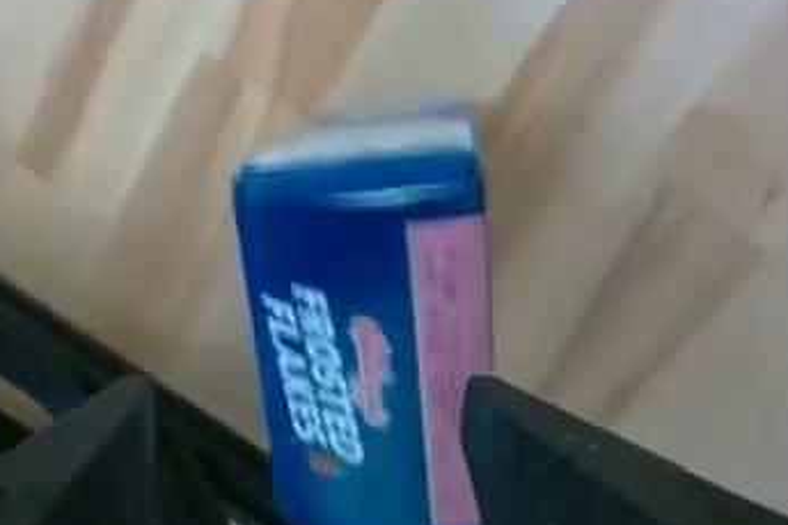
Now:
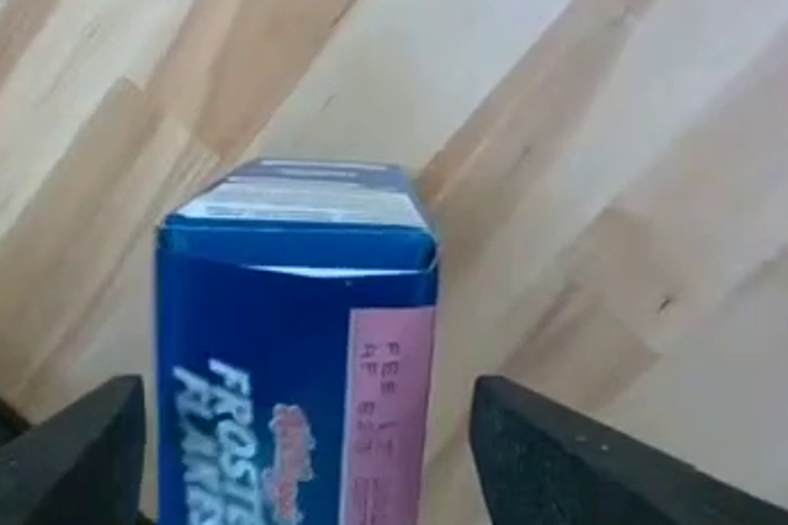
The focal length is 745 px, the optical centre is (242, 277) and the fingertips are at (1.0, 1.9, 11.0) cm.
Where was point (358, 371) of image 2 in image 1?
[421, 280]
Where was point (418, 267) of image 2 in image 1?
[465, 182]
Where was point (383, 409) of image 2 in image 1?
[447, 312]
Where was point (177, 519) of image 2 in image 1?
[283, 428]
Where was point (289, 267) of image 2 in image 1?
[351, 199]
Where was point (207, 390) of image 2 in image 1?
[292, 312]
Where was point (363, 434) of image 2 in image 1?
[432, 336]
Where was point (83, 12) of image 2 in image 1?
[158, 2]
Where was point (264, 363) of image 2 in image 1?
[338, 283]
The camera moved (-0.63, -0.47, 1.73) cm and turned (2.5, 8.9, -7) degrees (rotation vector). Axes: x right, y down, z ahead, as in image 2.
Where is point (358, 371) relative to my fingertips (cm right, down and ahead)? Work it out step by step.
In image 1: (421, 280)
Lens distortion: small
Corrected for the turn = (421, 280) rotated by (-2.5, -8.9, 7) degrees = (299, 326)
Parallax in x = 299 − 358 = -59 px
Pixels from centre = 299 − 242 = 57 px
Depth = (focal length × move right − pixels from centre × move ahead) / parallax = (745 × (-0.63) − 57 × 1.73) / (-59) = (-469.35 − 98.61) / (-59) = -567.96 / (-59) = 9.6 cm
Right of the camera = (x − centre x) × depth / focal length = (358 − 242) × 9.6 / 745 = 1.5 cm
Down from the camera = (y − centre y) × depth / focal length = (371 − 277) × 9.6 / 745 = 1.2 cm
From the fingertips = (right, down, depth) − fingertips = (1.5, 1.2, 9.6) − (1.0, 1.9, 11.0) = (0.5, -0.7, -1.4) cm
Would closing now pinch that exact spot? maybe
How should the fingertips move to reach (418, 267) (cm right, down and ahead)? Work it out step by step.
In image 1: (465, 182)
Lens distortion: small
Corrected for the turn = (465, 182) rotated by (-2.5, -8.9, 7) degrees = (351, 237)
Parallax in x = 351 − 418 = -67 px
Pixels from centre = 351 − 242 = 109 px
Depth = (focal length × move right − pixels from centre × move ahead) / parallax = (745 × (-0.63) − 109 × 1.73) / (-67) = (-469.35 − 188.57) / (-67) = -657.92 / (-67) = 9.8 cm
Right of the camera = (x − centre x) × depth / focal length = (418 − 242) × 9.8 / 745 = 2.3 cm
Down from the camera = (y − centre y) × depth / focal length = (267 − 277) × 9.8 / 745 = -0.1 cm
From the fingertips = (right, down, depth) − fingertips = (2.3, -0.1, 9.8) − (1.0, 1.9, 11.0) = (1.3, -2.0, -1.2) cm
Would closing now pinch that exact spot? no
